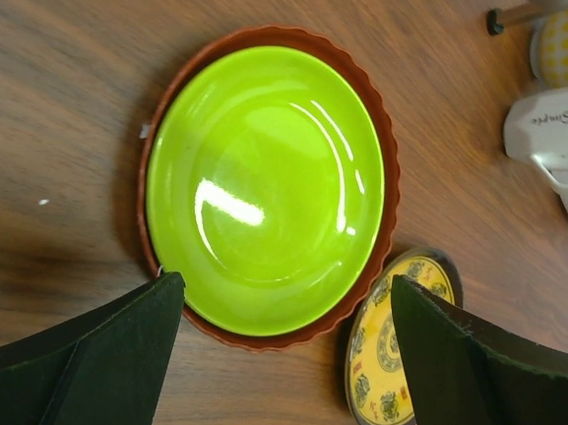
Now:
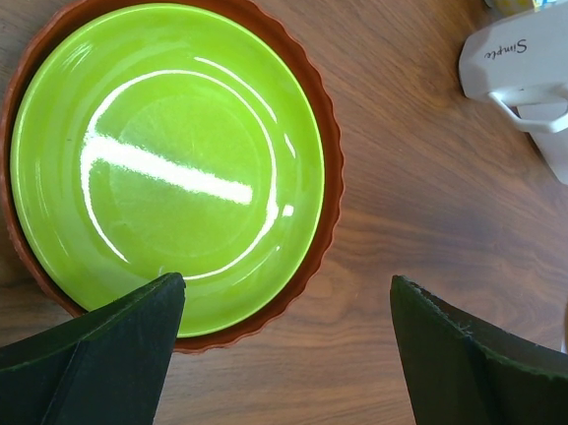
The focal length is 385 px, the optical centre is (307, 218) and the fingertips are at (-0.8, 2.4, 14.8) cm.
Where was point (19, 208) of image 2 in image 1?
[149, 200]
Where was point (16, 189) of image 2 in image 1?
[150, 183]
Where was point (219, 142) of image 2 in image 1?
[299, 166]
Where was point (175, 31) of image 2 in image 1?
[285, 71]
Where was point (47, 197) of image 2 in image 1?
[169, 194]
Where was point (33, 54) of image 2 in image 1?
[183, 77]
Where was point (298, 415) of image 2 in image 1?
out of view
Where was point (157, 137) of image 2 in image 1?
[252, 156]
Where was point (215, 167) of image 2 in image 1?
[293, 187]
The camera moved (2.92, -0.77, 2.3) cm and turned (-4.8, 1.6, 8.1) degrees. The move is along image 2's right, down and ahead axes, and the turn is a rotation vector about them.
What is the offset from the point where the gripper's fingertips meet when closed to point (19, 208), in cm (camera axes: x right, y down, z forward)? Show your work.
In image 1: (149, 200)
Lens distortion: small
Corrected for the turn = (149, 200) rotated by (4.8, -1.6, -8.1) degrees = (132, 191)
Disparity in x = 132 - 19 = 113 px
Pixels from centre = 132 - 307 = -175 px
Depth = (focal length * move right - pixels from centre * move ahead) / disparity = (385 * 2.92 - (-175) * 2.3) / 113 = (1124.2 - (-402.5)) / 113 = 1526.7 / 113 = 13.5 cm
Right of the camera: about -10.3 cm
Down from the camera: about -0.4 cm
From the fingertips = (right, down, depth) - fingertips = (-10.3, -0.4, 13.5) - (-0.8, 2.4, 14.8) = (-9.5, -2.8, -1.3) cm
Would the fingertips close on that exact spot? no
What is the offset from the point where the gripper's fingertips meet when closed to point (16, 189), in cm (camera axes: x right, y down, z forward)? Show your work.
In image 1: (150, 183)
Lens distortion: small
Corrected for the turn = (150, 183) rotated by (4.8, -1.6, -8.1) degrees = (130, 173)
Disparity in x = 130 - 16 = 114 px
Pixels from centre = 130 - 307 = -177 px
Depth = (focal length * move right - pixels from centre * move ahead) / disparity = (385 * 2.92 - (-177) * 2.3) / 114 = (1124.2 - (-407.1)) / 114 = 1531.3 / 114 = 13.4 cm
Right of the camera: about -10.3 cm
Down from the camera: about -1.0 cm
From the fingertips = (right, down, depth) - fingertips = (-10.3, -1.0, 13.4) - (-0.8, 2.4, 14.8) = (-9.5, -3.4, -1.4) cm
Would the fingertips close on that exact spot? no
